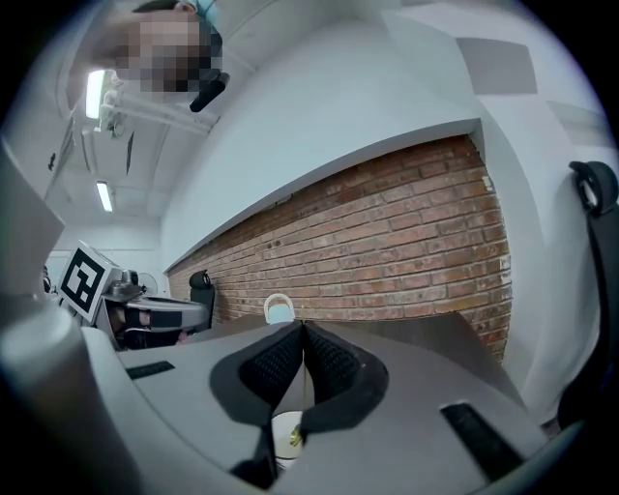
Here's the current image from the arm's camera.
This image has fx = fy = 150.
How much is the distance from the brick wall at (406, 251) to the spot at pixel (331, 300)? I need it in m. A rough figure will do.
=> 0.39
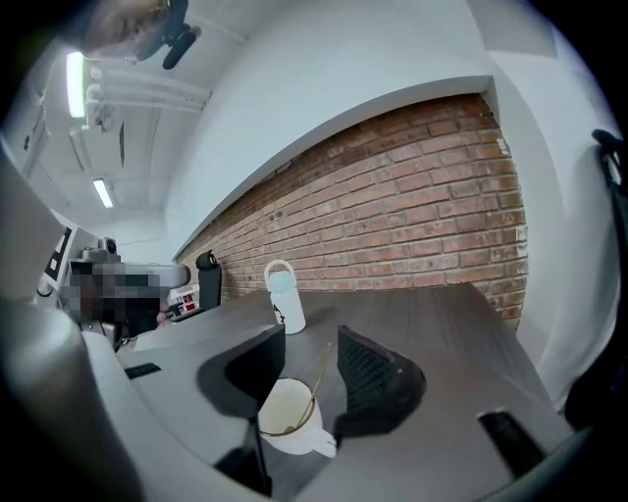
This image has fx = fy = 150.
How much is the distance from the spoon handle at (321, 376) to the loop handle at (280, 262)? I need it in m. A rough figure will do.
=> 0.30
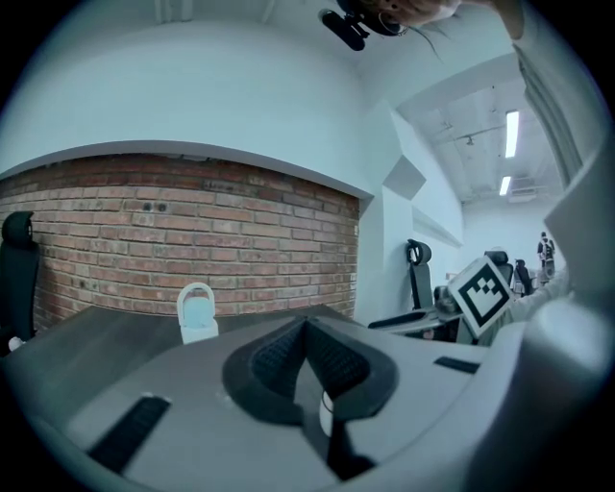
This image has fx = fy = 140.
How much is the distance from the spot at pixel (263, 255) to the loop handle at (197, 312)? I need it in m. A rough figure will do.
=> 0.40
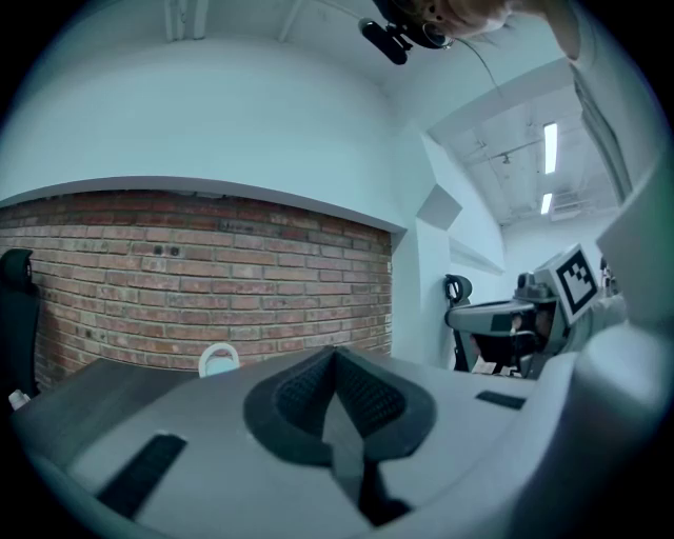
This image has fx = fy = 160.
How much is the distance from the spot at pixel (367, 407) to the white cup at (218, 360)? I need it in m. A rough figure will do.
=> 0.32
